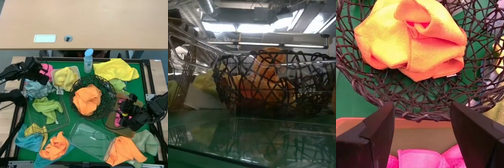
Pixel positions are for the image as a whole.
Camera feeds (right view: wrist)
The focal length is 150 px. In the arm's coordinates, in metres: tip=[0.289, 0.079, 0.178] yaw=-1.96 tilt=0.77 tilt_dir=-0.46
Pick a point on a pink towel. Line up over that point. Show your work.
Pink towel: pixel (423, 159)
Going straight down, the gripper lands at: (407, 133)
Offset right in the picture: about 0.027 m
Offset up in the picture: about -0.043 m
Picture right, in the arm's axes = (cos(yaw), sin(yaw)) = (cos(-1.96), sin(-1.96)) = (-0.379, -0.925)
Picture up, in the arm's axes = (-sin(yaw), cos(yaw)) = (0.925, -0.379)
Move = offset right * picture right + offset up * picture up = 0.027 * (-0.379, -0.925) + (-0.043) * (0.925, -0.379) = (-0.050, -0.009) m
Target = tip + move = (0.289, 0.079) + (-0.050, -0.009) = (0.239, 0.070) m
Length of the move = sqrt((-0.050)^2 + (-0.009)^2) = 0.051 m
Lined up to begin with (within 0.02 m)? 0.051 >= 0.02, so no
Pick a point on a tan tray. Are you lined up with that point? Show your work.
Tan tray: pixel (414, 130)
Going straight down, the gripper lands at: (407, 133)
Offset right in the picture: about 0.015 m
Offset up in the picture: about 0.005 m
Picture right, in the arm's axes = (cos(yaw), sin(yaw)) = (cos(-1.96), sin(-1.96)) = (-0.379, -0.925)
Picture up, in the arm's axes = (-sin(yaw), cos(yaw)) = (0.925, -0.379)
Move = offset right * picture right + offset up * picture up = 0.015 * (-0.379, -0.925) + 0.005 * (0.925, -0.379) = (-0.001, -0.016) m
Target = tip + move = (0.289, 0.079) + (-0.001, -0.016) = (0.288, 0.063) m
Length of the move = sqrt((-0.001)^2 + (-0.016)^2) = 0.016 m
Lined up (within 0.02 m)? 0.016 < 0.02, so yes
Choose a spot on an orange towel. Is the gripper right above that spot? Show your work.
Orange towel: pixel (410, 37)
Going straight down, the gripper lands at: (407, 133)
Offset right in the picture: about -0.003 m
Offset up in the picture: about 0.147 m
Picture right, in the arm's axes = (cos(yaw), sin(yaw)) = (cos(-1.96), sin(-1.96)) = (-0.379, -0.925)
Picture up, in the arm's axes = (-sin(yaw), cos(yaw)) = (0.925, -0.379)
Move = offset right * picture right + offset up * picture up = -0.003 * (-0.379, -0.925) + 0.147 * (0.925, -0.379) = (0.137, -0.053) m
Target = tip + move = (0.289, 0.079) + (0.137, -0.053) = (0.426, 0.026) m
Length of the move = sqrt(0.137^2 + (-0.053)^2) = 0.147 m
Lined up (within 0.02 m)? 0.147 >= 0.02, so no
